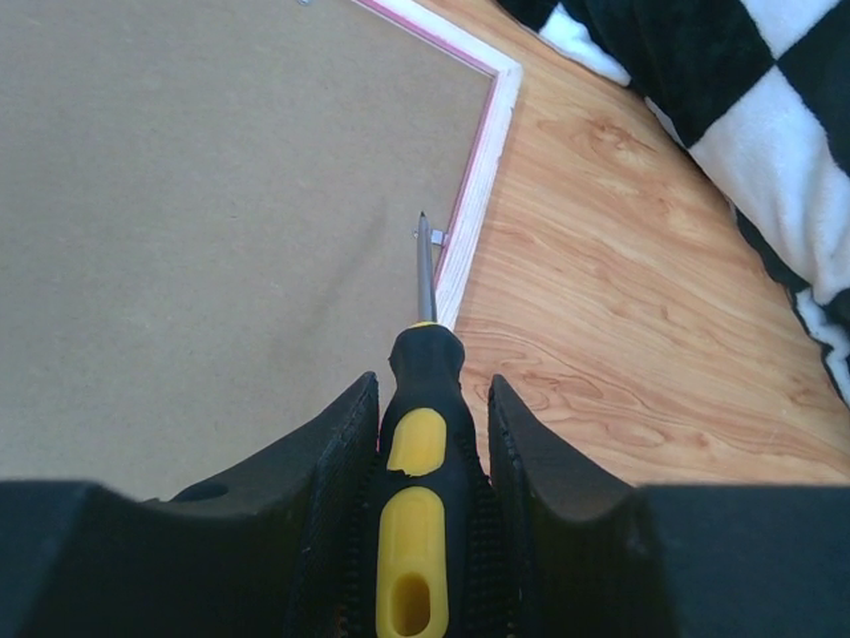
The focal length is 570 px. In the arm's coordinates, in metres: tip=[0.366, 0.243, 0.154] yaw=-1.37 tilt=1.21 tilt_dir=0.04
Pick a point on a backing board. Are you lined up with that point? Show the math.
Backing board: pixel (165, 201)
Spot straight below the gripper: (434, 390)
Offset right in the image ≈ -0.084 m
Offset up in the image ≈ 0.096 m
Image right, in the arm's axes = (cos(yaw), sin(yaw)) = (cos(-1.37), sin(-1.37)) = (0.199, -0.980)
Image up, in the arm's axes = (-sin(yaw), cos(yaw)) = (0.980, 0.199)
Move = offset right · image right + offset up · image up = -0.084 · (0.199, -0.980) + 0.096 · (0.980, 0.199) = (0.077, 0.101) m
Goal = tip + move = (0.366, 0.243) + (0.077, 0.101) = (0.443, 0.344) m
Distance to move = √(0.077² + 0.101²) = 0.127 m
Lined up (within 0.02 m)? 0.127 ≥ 0.02, so no
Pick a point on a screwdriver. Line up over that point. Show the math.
Screwdriver: pixel (413, 532)
Spot straight below the gripper: (434, 390)
Offset right in the image ≈ -0.019 m
Offset up in the image ≈ -0.033 m
Image right, in the arm's axes = (cos(yaw), sin(yaw)) = (cos(-1.37), sin(-1.37)) = (0.199, -0.980)
Image up, in the arm's axes = (-sin(yaw), cos(yaw)) = (0.980, 0.199)
Move = offset right · image right + offset up · image up = -0.019 · (0.199, -0.980) + (-0.033) · (0.980, 0.199) = (-0.036, 0.012) m
Goal = tip + move = (0.366, 0.243) + (-0.036, 0.012) = (0.330, 0.255) m
Distance to move = √((-0.036)² + 0.012²) = 0.038 m
Lined up before the move (within 0.02 m)? 0.038 ≥ 0.02, so no
